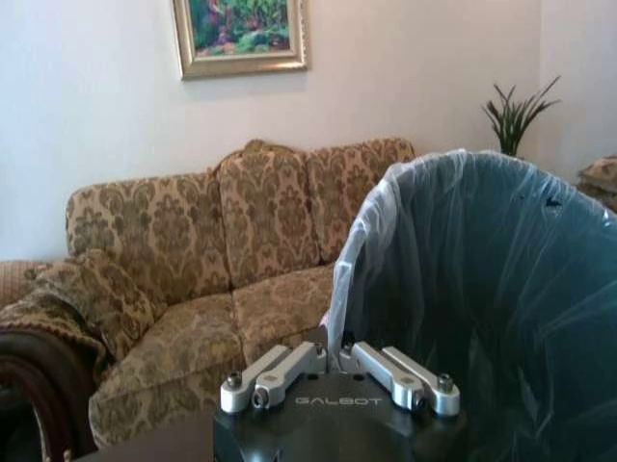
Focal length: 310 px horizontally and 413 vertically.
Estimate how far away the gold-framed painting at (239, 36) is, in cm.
189.3
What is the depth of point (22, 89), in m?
1.634
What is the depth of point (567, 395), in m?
0.251
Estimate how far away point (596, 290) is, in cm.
23.2
